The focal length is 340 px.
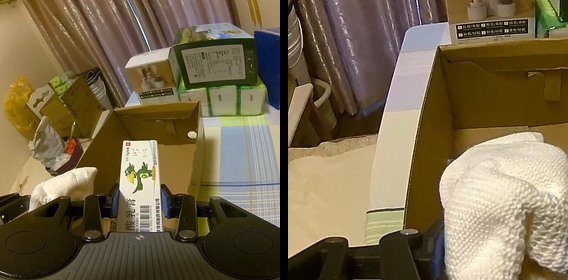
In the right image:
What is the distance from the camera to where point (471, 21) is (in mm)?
491

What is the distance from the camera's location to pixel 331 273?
0.082m

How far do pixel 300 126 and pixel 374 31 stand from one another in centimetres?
63.8

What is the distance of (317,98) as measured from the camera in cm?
162.2

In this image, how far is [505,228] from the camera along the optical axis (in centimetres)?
10.6

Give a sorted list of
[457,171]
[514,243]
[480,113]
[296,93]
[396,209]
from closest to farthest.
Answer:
[514,243] → [457,171] → [396,209] → [480,113] → [296,93]

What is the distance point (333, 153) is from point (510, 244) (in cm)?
84.7

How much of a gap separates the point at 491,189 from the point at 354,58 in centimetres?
164.0

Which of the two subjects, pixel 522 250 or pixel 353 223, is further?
pixel 353 223

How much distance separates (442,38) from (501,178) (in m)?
0.587

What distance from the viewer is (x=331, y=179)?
0.838m

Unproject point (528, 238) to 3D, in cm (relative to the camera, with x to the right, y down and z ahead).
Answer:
(3.4, 3.4, 11.3)

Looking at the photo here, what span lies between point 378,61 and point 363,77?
0.378 feet

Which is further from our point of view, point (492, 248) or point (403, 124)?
point (403, 124)

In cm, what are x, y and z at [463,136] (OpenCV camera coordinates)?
(4.7, -0.5, 45.5)

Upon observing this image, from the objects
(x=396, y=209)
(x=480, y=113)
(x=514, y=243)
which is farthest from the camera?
(x=480, y=113)

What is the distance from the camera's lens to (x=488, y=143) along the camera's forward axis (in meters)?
0.149

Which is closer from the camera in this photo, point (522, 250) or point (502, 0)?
point (522, 250)

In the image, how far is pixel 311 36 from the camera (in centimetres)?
150.8

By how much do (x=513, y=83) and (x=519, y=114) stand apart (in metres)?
0.050

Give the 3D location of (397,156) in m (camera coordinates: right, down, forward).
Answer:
(-0.041, 0.021, 0.458)

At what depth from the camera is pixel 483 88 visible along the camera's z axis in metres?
0.414

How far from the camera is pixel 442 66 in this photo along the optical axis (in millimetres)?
398
